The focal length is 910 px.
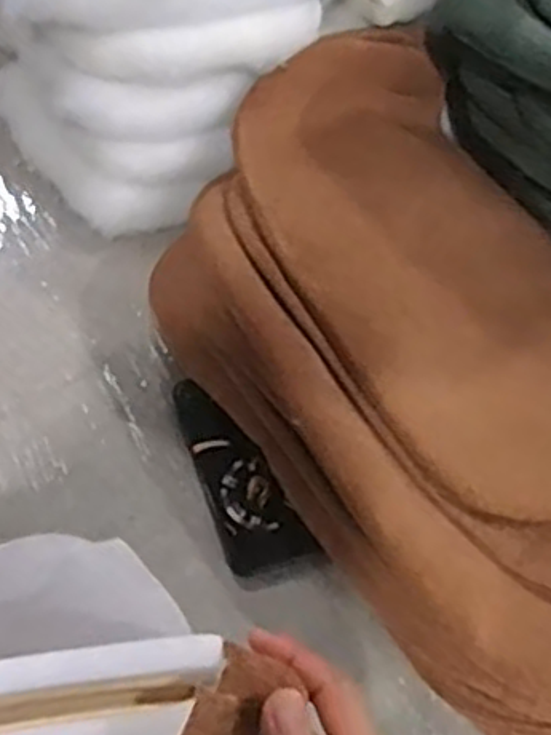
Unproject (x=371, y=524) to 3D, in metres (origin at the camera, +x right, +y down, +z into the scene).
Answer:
(0.059, 0.101, 0.616)

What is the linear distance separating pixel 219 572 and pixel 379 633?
120 millimetres

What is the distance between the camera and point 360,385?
0.677m

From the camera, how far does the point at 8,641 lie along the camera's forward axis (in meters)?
0.467

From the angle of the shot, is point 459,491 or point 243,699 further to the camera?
point 459,491

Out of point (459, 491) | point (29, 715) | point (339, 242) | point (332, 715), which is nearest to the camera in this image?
point (29, 715)

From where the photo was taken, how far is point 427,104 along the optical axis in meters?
0.886

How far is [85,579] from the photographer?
48.3cm

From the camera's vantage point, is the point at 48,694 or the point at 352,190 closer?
the point at 48,694

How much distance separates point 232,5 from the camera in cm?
67.3

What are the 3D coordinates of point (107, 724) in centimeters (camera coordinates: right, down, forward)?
(-8.0, 16.5, 42.9)

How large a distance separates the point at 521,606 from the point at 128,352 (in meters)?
0.359

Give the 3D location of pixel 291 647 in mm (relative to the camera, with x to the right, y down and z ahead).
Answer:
(6, 146, 496)

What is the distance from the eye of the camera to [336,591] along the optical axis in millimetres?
689

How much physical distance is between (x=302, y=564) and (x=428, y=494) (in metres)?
0.112

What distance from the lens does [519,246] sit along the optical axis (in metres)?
0.798

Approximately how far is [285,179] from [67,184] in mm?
197

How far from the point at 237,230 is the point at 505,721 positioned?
0.388 meters

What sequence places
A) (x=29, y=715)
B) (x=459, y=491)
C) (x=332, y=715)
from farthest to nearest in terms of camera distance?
(x=459, y=491)
(x=332, y=715)
(x=29, y=715)

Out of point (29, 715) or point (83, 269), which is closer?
point (29, 715)

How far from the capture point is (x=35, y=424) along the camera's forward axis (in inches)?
28.79

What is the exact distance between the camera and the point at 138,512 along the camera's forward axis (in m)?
0.706

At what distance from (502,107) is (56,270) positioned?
402 millimetres
